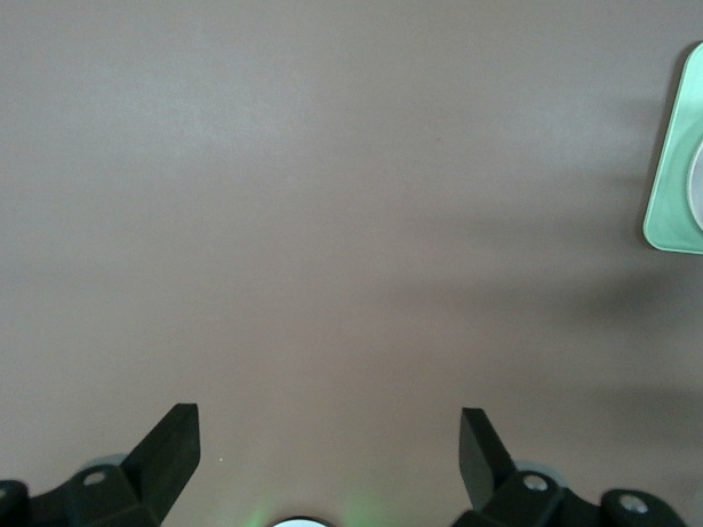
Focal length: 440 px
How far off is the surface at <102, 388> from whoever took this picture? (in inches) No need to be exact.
About 25 in.
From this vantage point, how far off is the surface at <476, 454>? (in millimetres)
About 127 mm.
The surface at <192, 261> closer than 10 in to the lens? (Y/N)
N.
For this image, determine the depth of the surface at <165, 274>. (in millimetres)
About 603 mm.
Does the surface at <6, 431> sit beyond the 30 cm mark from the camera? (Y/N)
Y.
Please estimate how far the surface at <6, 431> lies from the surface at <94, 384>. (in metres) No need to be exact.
About 0.15 m.
